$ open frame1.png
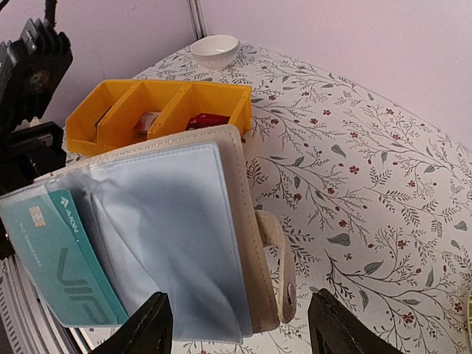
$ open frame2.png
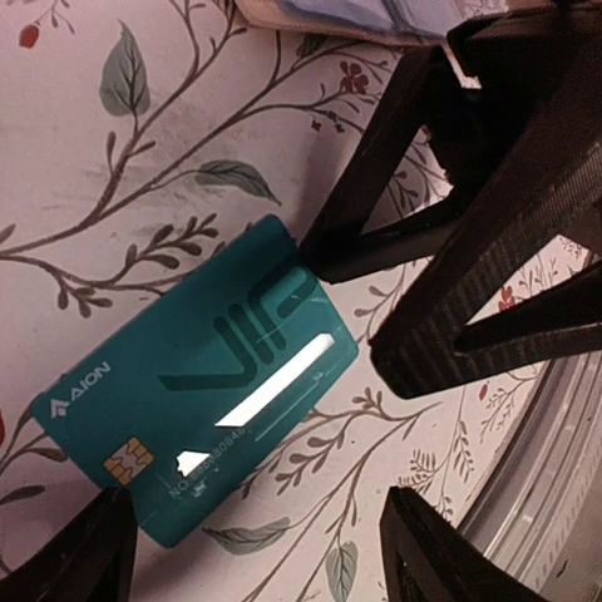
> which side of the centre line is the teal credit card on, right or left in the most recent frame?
left
